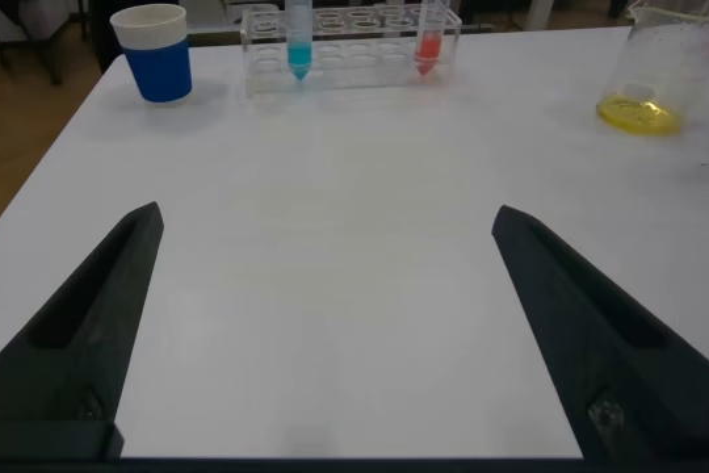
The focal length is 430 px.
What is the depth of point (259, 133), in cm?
43.4
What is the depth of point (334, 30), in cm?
48.7
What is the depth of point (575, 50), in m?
0.564
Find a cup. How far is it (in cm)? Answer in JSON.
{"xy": [151, 66], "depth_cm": 44.6}
